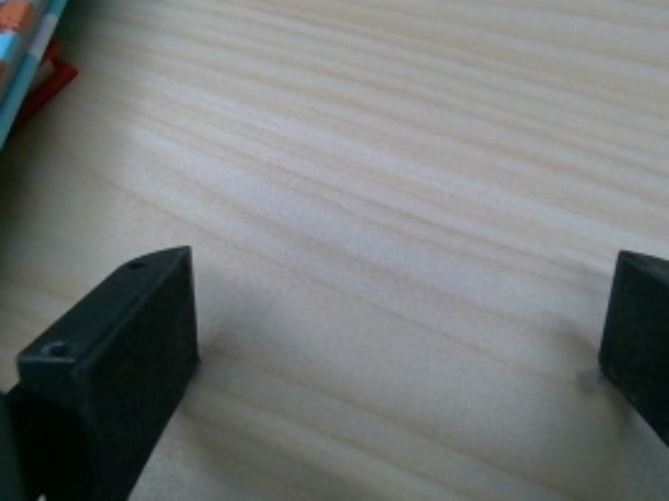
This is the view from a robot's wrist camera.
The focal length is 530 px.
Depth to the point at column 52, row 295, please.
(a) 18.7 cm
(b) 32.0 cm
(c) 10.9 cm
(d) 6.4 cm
c
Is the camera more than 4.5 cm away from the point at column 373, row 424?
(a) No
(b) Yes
b
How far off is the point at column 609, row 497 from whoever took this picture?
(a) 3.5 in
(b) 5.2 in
a
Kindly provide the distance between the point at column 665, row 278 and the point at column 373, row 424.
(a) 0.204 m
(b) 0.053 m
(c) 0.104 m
b
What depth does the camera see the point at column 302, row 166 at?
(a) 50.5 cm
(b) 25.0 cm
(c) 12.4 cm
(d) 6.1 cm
c
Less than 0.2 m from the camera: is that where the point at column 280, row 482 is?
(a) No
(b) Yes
b
